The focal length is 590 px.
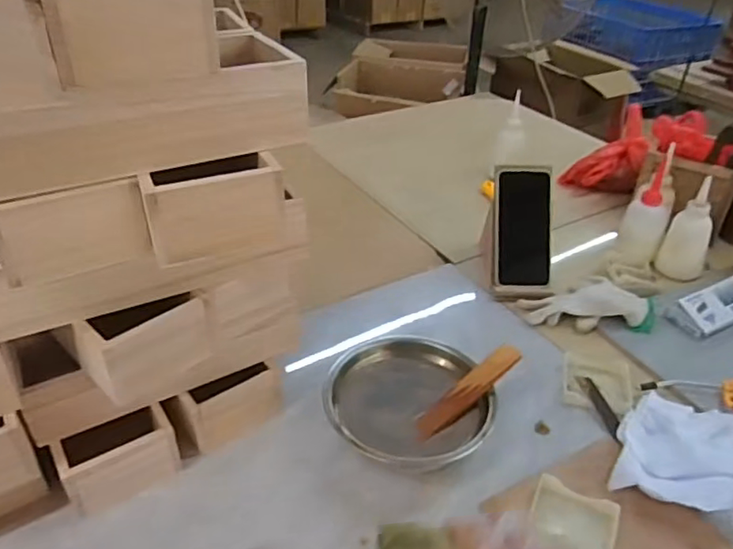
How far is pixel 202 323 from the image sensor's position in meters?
0.528

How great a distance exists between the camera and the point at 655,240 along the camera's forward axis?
91.5 cm

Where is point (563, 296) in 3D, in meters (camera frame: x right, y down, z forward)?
(0.275, 0.031, 0.820)

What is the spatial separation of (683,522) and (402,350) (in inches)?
12.32

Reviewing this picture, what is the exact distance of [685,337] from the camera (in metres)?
0.793

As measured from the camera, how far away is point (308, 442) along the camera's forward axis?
0.607 meters

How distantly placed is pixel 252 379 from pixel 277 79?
1.076ft

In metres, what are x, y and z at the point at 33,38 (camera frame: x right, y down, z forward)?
(-0.190, -0.135, 0.335)

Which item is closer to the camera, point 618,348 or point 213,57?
point 213,57

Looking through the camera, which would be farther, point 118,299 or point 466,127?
point 466,127

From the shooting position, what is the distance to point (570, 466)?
614mm

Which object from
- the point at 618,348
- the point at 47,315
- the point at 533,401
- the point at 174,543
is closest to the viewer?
the point at 47,315

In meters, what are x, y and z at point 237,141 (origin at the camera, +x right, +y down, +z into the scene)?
(-0.098, -0.101, 0.445)

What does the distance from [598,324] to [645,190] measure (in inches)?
10.48

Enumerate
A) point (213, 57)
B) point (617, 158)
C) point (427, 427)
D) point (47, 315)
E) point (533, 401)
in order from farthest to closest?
1. point (617, 158)
2. point (533, 401)
3. point (427, 427)
4. point (47, 315)
5. point (213, 57)

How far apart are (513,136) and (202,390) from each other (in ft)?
2.715

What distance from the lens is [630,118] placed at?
3.938 ft

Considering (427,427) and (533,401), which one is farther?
(533,401)

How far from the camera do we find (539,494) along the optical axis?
57.2 centimetres

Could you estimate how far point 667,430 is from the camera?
61.4 centimetres

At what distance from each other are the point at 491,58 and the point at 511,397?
2.170 m

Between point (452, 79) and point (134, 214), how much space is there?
219.4 cm

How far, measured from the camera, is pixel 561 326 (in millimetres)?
805
